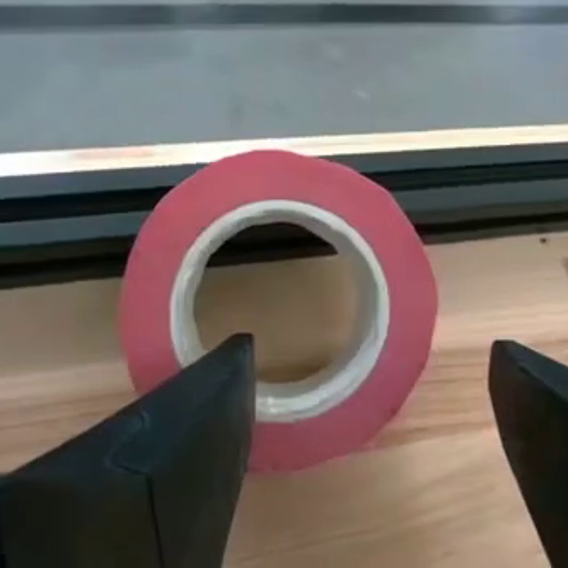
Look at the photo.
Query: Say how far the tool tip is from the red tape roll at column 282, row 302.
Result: 7 centimeters.
